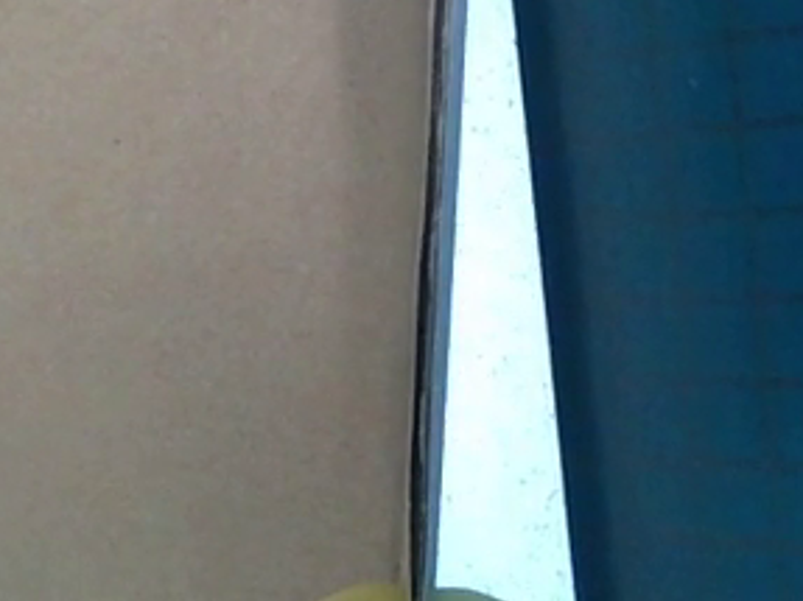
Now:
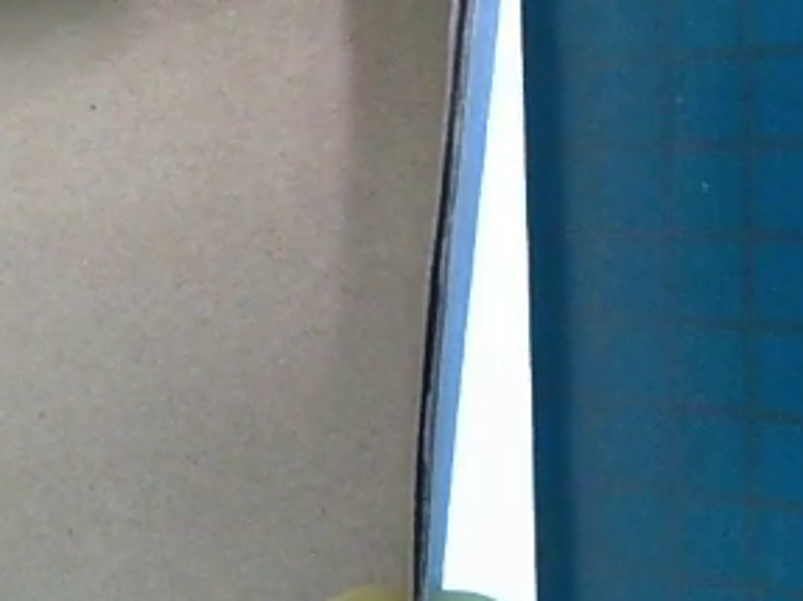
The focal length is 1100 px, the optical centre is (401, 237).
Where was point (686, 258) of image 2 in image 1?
[682, 155]
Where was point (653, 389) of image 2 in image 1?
[661, 285]
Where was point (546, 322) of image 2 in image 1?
[554, 232]
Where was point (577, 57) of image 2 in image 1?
out of view
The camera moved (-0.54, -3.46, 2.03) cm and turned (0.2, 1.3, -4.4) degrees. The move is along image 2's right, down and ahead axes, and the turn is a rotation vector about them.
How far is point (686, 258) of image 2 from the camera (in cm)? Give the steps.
Match in image 1: (682, 155)
Lens distortion: small
Without the rotation = (682, 155) rotated by (-0.2, -1.3, 4.4) degrees = (661, 180)
Disparity in y = 180 - 258 = -78 px
Pixels from centre = 180 - 237 = -57 px
Depth = (focal length * move down - pixels from centre * move ahead) / disparity = (1100 * (-3.46) - (-57) * 2.03) / (-78) = (-3806 - (-115.71)) / (-78) = -3690.29 / (-78) = 47.3 cm
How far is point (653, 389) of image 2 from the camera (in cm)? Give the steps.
Match in image 1: (661, 285)
Lens distortion: small
Without the rotation = (661, 285) rotated by (-0.2, -1.3, 4.4) degrees = (630, 307)
Disparity in y = 307 - 389 = -82 px
Pixels from centre = 307 - 237 = 70 px
Depth = (focal length * move down - pixels from centre * move ahead) / disparity = (1100 * (-3.46) - 70 * 2.03) / (-82) = (-3806 - 142.1) / (-82) = -3948.1 / (-82) = 48.1 cm
